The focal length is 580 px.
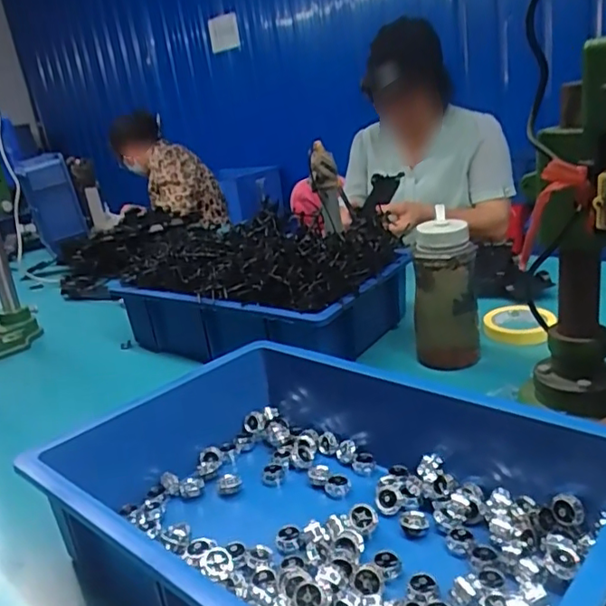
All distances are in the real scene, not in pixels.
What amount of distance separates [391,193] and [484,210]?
10.61 inches

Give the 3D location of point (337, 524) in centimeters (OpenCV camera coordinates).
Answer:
(3.0, 19.4, 51.2)

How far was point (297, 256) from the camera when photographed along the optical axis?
96.3 cm

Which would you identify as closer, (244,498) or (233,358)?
(244,498)

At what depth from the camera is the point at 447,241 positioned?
0.834 m

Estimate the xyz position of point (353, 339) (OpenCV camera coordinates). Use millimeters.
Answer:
(82, 60, 953)

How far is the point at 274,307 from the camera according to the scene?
86.6 centimetres

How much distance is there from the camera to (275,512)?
597 millimetres

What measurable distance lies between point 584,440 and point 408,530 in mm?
169

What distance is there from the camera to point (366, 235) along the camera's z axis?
1.025 meters

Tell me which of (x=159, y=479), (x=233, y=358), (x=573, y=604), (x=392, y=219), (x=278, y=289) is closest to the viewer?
(x=573, y=604)

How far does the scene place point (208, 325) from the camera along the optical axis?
97.1 cm

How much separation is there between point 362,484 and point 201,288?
1.500 feet

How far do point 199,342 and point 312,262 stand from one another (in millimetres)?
255

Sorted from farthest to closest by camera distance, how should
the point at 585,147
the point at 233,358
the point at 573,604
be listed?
the point at 233,358, the point at 585,147, the point at 573,604

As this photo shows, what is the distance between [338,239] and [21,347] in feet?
2.437

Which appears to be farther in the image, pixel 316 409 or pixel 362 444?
pixel 316 409

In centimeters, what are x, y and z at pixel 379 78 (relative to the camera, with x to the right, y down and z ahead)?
(25.2, -74.2, 192.9)

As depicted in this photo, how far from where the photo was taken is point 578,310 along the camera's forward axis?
642 mm

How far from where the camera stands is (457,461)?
58.1 cm

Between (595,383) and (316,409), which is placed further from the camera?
(316,409)

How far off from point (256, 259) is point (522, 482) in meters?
0.519

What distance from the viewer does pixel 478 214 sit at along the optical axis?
163.1cm
